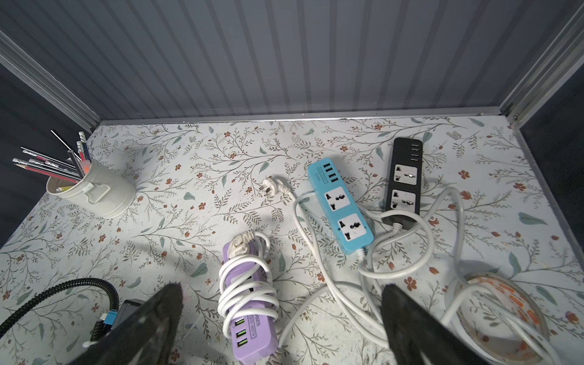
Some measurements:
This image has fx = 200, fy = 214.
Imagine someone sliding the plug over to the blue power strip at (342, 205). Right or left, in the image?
Right.
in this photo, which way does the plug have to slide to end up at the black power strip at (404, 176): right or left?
Right.
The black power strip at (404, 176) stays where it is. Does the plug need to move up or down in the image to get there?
Up.
